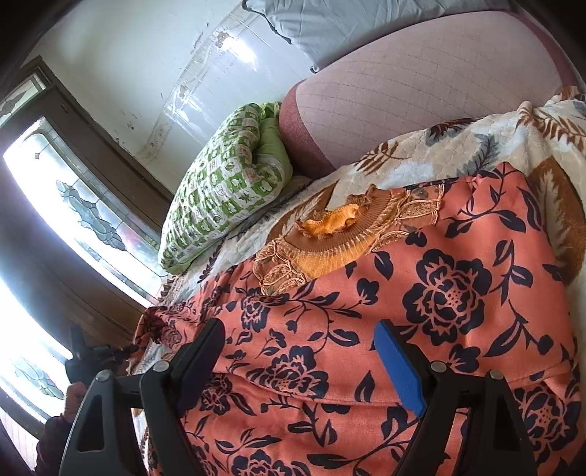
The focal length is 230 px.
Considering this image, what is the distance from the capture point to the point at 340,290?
0.217 m

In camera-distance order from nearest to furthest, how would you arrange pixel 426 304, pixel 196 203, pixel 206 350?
pixel 206 350, pixel 426 304, pixel 196 203

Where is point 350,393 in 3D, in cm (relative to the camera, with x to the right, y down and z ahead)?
(3.9, 9.9, 13.9)

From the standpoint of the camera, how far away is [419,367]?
0.070 meters

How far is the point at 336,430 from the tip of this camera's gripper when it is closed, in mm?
100

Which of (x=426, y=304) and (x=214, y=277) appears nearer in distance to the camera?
(x=426, y=304)

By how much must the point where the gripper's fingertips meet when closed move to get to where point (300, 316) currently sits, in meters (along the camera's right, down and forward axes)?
(0.002, 0.022, 0.088)

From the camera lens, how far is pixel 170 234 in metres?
0.570

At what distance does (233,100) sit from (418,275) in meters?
0.866

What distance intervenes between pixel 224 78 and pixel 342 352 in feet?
2.992

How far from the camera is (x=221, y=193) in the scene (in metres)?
0.465

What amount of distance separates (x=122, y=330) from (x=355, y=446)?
111.8 cm

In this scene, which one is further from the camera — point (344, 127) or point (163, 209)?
point (163, 209)

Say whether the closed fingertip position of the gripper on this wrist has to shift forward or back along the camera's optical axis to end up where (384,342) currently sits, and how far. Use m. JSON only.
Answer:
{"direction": "back", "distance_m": 0.031}

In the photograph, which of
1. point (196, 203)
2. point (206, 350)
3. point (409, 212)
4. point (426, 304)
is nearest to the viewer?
point (206, 350)

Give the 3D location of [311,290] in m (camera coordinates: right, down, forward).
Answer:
(0.016, 0.036, 0.242)

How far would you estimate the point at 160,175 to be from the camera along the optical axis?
3.441 ft

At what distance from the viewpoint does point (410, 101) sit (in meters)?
0.304

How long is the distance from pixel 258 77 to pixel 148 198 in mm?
847

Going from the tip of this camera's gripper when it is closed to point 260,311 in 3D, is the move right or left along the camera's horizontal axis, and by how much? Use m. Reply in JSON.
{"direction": "left", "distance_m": 0.043}

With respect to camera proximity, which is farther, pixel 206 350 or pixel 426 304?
pixel 426 304

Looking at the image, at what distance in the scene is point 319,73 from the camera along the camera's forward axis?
1.311 ft

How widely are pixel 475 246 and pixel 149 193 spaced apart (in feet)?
4.375

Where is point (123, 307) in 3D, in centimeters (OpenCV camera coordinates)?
(-82.7, 23.9, 81.8)

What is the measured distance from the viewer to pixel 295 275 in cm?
29.3

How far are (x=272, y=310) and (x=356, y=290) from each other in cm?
9.5

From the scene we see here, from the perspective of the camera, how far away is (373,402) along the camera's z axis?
0.123 metres
